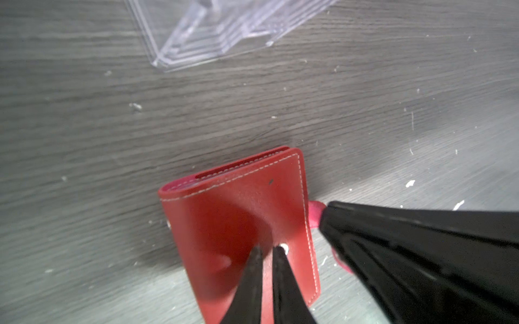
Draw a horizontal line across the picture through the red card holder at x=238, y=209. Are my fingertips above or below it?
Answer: Below
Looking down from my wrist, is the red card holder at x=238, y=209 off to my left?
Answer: Yes
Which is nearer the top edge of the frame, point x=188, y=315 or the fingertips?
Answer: The fingertips
